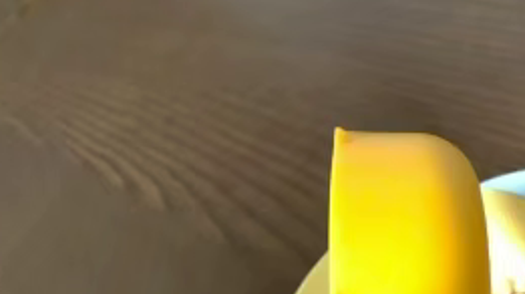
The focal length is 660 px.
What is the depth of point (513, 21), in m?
0.363
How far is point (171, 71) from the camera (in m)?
0.542
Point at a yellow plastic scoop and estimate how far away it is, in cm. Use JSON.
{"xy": [407, 214], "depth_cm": 12.4}
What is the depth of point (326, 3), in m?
0.471
